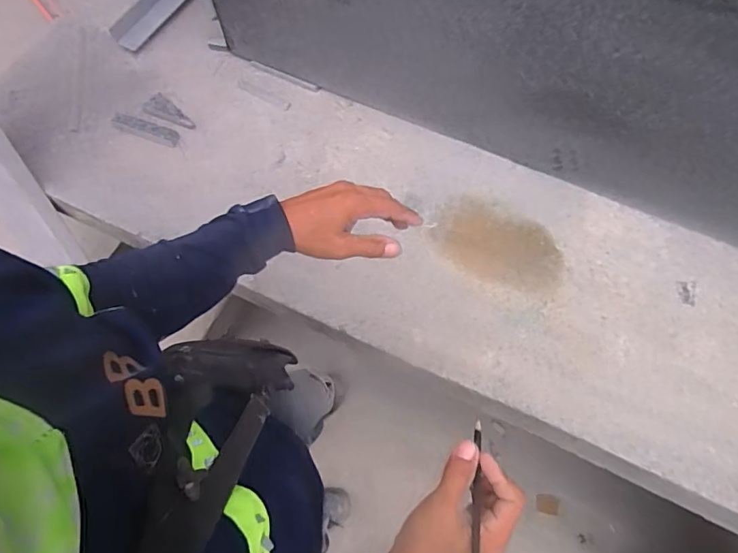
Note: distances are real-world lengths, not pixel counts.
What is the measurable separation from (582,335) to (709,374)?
19.2 cm

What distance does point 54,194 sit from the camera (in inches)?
35.60

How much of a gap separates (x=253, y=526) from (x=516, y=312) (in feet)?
1.887

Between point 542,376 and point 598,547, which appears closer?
point 542,376

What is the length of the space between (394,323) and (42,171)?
27.35 inches

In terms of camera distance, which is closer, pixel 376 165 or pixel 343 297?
pixel 343 297

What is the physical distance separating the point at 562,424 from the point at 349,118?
652 mm

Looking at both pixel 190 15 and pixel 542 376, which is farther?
pixel 190 15

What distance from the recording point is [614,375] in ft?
2.541

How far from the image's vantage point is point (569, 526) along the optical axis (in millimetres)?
1340

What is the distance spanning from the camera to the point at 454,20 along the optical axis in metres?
0.711

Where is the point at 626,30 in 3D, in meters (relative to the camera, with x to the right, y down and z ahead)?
(0.318, -0.304, 0.616)

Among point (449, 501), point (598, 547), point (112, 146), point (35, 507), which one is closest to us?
point (35, 507)

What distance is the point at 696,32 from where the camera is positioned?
0.580m

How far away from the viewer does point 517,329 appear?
80.5cm

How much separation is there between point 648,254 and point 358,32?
610 millimetres

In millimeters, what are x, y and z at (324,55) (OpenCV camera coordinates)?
(-80, -400, 900)

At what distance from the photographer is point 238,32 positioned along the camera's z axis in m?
0.947

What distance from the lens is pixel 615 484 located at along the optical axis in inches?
50.56

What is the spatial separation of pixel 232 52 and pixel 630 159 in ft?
2.518

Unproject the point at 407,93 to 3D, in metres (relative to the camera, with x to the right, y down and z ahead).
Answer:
(0.070, -0.328, 0.892)

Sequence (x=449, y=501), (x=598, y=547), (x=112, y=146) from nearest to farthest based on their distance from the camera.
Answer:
(x=449, y=501) → (x=112, y=146) → (x=598, y=547)

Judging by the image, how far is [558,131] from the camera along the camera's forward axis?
2.645 ft
